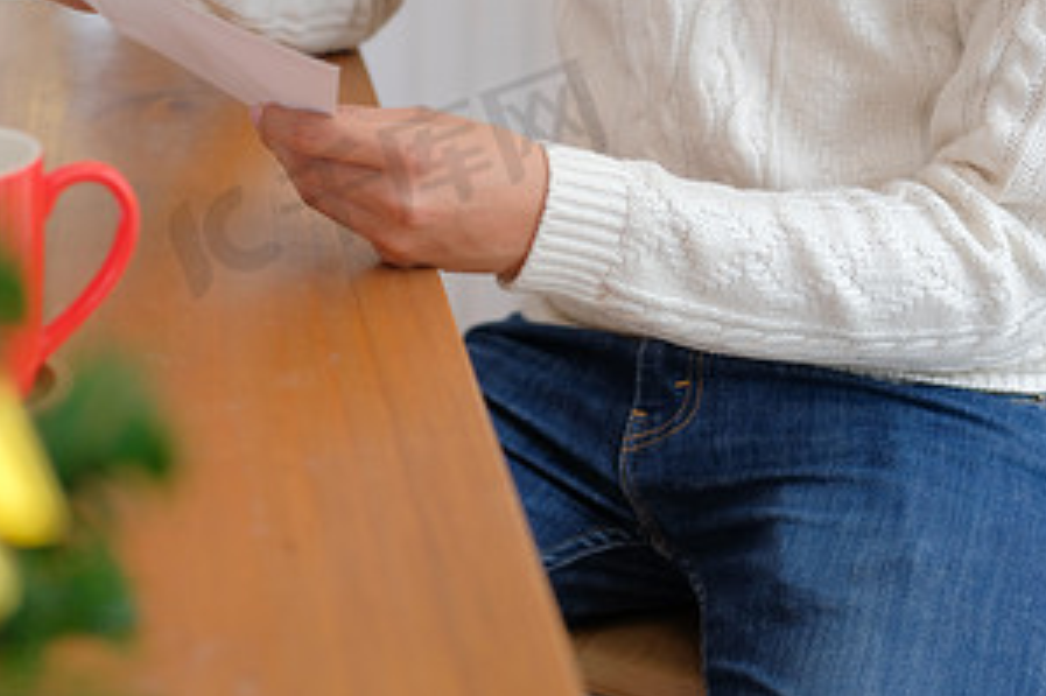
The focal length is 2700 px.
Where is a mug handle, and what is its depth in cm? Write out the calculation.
Location: (110, 264)
Opposite edges: (26, 389), (110, 169)
Span in the image = √((110 - 26)² + (389 - 169)²) = 235 px
True span ≈ 8.9 cm
Distance = focal length × true span / span in the image = 2700 × 8.9 / 235 = 102.3 cm
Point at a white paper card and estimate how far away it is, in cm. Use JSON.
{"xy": [166, 12], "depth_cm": 110.7}
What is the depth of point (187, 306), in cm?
111.7
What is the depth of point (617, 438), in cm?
135.9
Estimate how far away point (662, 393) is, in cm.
135.4
